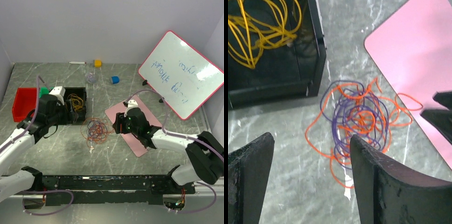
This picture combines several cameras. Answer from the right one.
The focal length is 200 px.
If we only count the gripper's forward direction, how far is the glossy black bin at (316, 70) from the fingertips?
10.1cm in the pointing direction.

